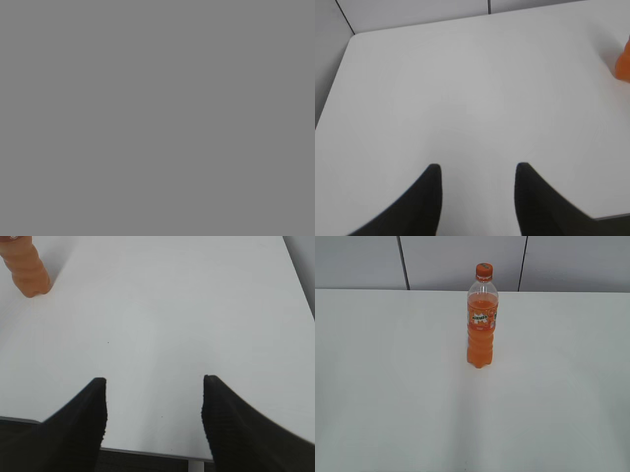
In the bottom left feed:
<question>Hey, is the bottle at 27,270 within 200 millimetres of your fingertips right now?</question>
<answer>No</answer>
